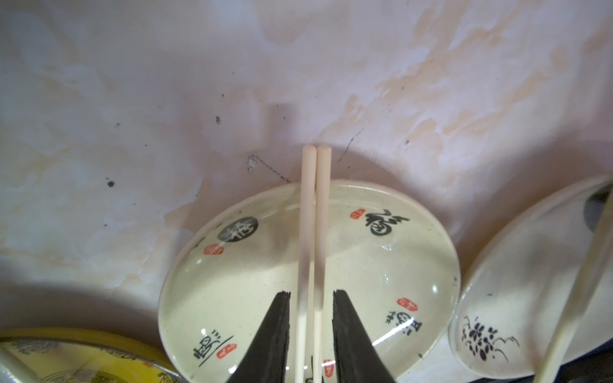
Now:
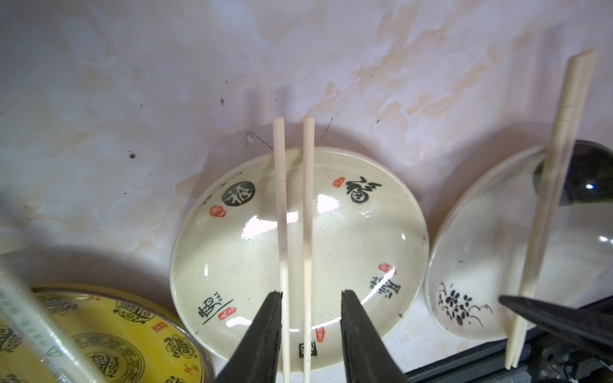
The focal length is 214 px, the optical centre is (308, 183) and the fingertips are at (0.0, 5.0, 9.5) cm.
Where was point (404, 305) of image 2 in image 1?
[426, 345]
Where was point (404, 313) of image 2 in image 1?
[425, 354]
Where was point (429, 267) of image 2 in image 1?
[458, 307]
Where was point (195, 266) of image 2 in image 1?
[189, 307]
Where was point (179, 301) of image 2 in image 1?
[170, 346]
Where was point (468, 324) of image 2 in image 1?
[492, 358]
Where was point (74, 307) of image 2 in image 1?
[56, 345]
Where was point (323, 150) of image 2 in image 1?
[341, 184]
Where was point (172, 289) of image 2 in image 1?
[162, 336]
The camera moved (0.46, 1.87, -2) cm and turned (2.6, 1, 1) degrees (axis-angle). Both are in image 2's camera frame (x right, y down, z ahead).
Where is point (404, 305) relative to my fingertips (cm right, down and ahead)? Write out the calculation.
Match in image 1: (426, 345)
Lens distortion: small
Without the rotation = (426, 345) rotated by (-2.6, -1, -1) degrees = (428, 357)
Parallax in y = 357 - 305 = 52 px
Pixels from centre = 357 - 183 = 174 px
Depth = (focal length * move down - pixels from centre * move ahead) / parallax = (214 * 1.87 - 174 * (-2)) / 52 = (400.18 - (-348)) / 52 = 748.18 / 52 = 14.4 cm
Right of the camera: about 6.5 cm
Down from the camera: about 7.7 cm
Offset = (right, down, depth) - fingertips = (6.5, 7.7, 14.4) - (0.0, 5.0, 9.5) = (6.5, 2.7, 4.9) cm
Would the fingertips close on that exact spot? no
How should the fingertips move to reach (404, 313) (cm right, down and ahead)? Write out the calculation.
Match in image 1: (425, 354)
Lens distortion: small
Without the rotation = (425, 354) rotated by (-2.6, -1, -1) degrees = (428, 367)
Parallax in y = 367 - 313 = 54 px
Pixels from centre = 367 - 183 = 184 px
Depth = (focal length * move down - pixels from centre * move ahead) / parallax = (214 * 1.87 - 184 * (-2)) / 54 = (400.18 - (-368)) / 54 = 768.18 / 54 = 14.2 cm
Right of the camera: about 6.4 cm
Down from the camera: about 8.1 cm
Offset = (right, down, depth) - fingertips = (6.4, 8.1, 14.2) - (0.0, 5.0, 9.5) = (6.4, 3.1, 4.7) cm
Would the fingertips close on that exact spot? no
